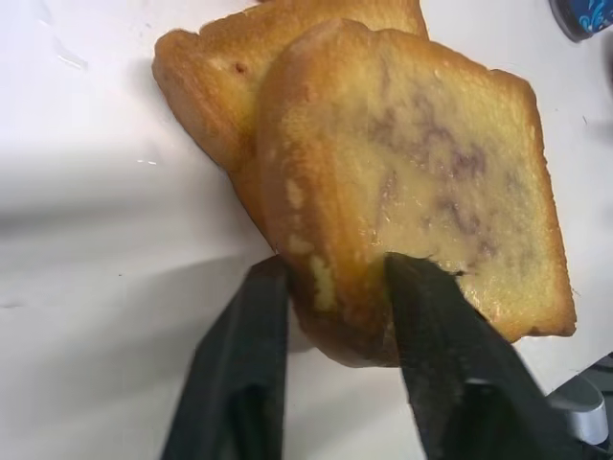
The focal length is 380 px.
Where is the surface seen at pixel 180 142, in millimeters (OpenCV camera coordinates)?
(-38, -28, 114)

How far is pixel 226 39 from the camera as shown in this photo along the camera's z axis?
0.348 feet

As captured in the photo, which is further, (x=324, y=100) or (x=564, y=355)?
(x=564, y=355)

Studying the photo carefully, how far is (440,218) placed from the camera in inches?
4.50

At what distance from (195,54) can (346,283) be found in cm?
7.2

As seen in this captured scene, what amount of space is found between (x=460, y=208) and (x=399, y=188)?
0.03 m

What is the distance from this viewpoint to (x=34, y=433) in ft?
0.28

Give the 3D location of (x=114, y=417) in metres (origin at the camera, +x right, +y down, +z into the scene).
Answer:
(-0.048, 0.045, 0.094)

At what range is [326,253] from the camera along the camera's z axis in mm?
86

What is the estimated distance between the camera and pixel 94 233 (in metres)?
0.10

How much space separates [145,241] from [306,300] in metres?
0.05

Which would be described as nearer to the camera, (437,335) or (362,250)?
(437,335)

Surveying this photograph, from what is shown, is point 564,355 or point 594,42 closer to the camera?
point 564,355

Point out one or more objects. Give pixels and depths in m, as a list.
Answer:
- bread slice (413, 182): 0.109 m

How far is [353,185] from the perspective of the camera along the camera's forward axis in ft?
0.29

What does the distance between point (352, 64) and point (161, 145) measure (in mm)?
59

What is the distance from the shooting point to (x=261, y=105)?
99 millimetres

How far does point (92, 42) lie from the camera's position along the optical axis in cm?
10.6
